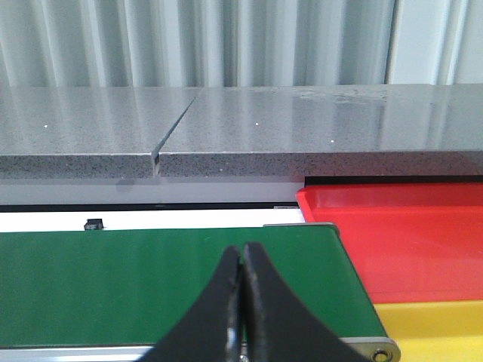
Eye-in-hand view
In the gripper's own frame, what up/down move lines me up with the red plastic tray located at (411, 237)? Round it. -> Down 7 inches
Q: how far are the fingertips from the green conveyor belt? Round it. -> 9 inches
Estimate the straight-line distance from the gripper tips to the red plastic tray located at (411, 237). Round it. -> 17 inches
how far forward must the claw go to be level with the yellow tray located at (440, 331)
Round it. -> 6 inches
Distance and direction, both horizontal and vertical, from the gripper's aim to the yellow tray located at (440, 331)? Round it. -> Right 7 inches / down 7 inches
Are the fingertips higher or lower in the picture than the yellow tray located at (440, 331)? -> Higher
